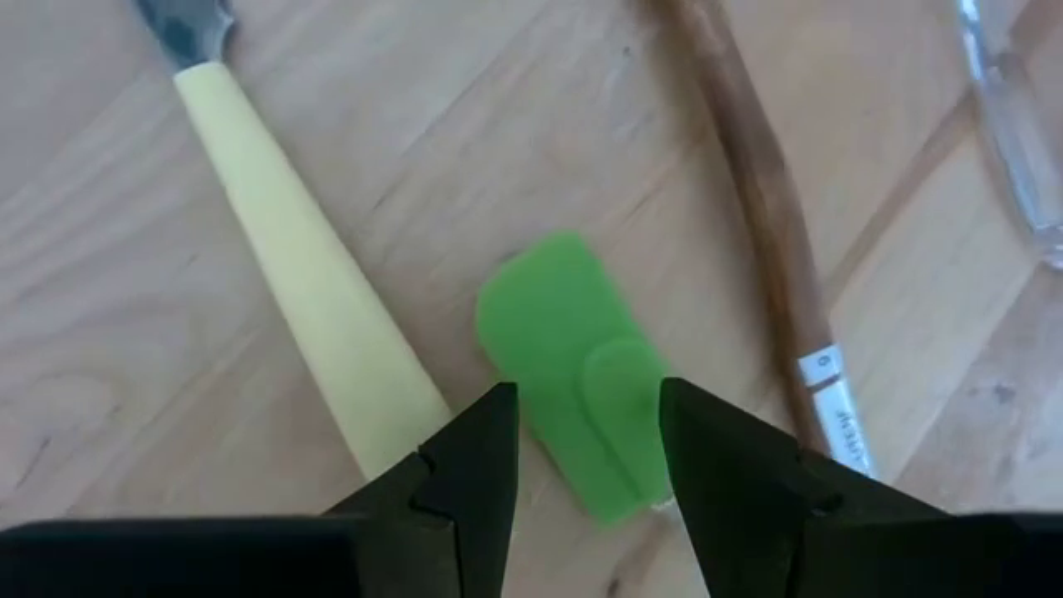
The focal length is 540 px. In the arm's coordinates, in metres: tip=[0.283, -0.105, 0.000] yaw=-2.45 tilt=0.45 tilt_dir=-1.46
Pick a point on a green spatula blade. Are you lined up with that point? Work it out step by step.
Green spatula blade: at (562, 357)
Spot straight below the gripper: (575, 394)
Error right in the image ≈ -0.002 m
Error up in the image ≈ 0.008 m
Image right, in the arm's axes = (cos(yaw), sin(yaw)) = (cos(-2.45), sin(-2.45)) = (-0.770, -0.638)
Image up, in the arm's axes = (-sin(yaw), cos(yaw)) = (0.638, -0.770)
Move = error right · image right + error up · image up = -0.002 · (-0.770, -0.638) + 0.008 · (0.638, -0.770) = (0.007, -0.005) m
Goal = tip + move = (0.283, -0.105) + (0.007, -0.005) = (0.290, -0.110) m
Length of the move = √(0.007² + (-0.005)²) = 0.009 m
Lined up (within 0.02 m)? 0.009 < 0.02, so yes
